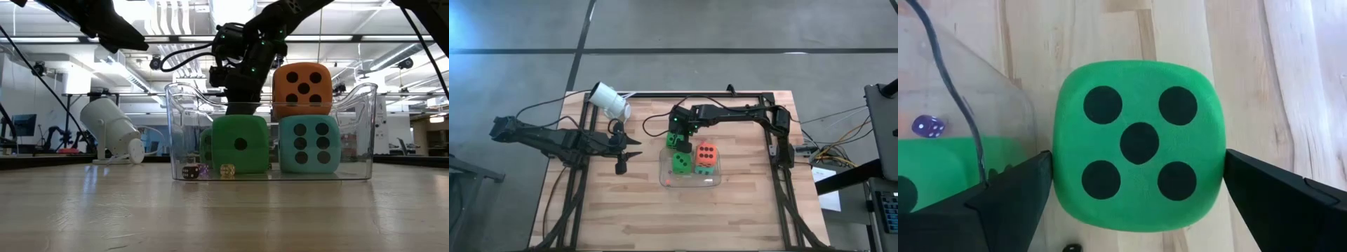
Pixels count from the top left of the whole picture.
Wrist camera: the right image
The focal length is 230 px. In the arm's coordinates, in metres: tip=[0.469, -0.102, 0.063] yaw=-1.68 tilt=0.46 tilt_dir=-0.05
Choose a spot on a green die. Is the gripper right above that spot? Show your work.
Green die: at (1139, 144)
Going straight down, the gripper lands at: (1142, 165)
Offset right in the image ~ -0.002 m
Offset up in the image ~ 0.010 m
Image right, in the arm's axes = (cos(yaw), sin(yaw)) = (cos(-1.68), sin(-1.68)) = (-0.109, -0.994)
Image up, in the arm's axes = (-sin(yaw), cos(yaw)) = (0.994, -0.109)
Move = offset right * image right + offset up * image up = -0.002 * (-0.109, -0.994) + 0.010 * (0.994, -0.109) = (0.010, 0.001) m
Goal = tip + move = (0.469, -0.102) + (0.010, 0.001) = (0.479, -0.101) m
Length of the move = sqrt(0.010**2 + 0.001**2) = 0.010 m
Lined up (within 0.02 m)? 0.010 < 0.02, so yes
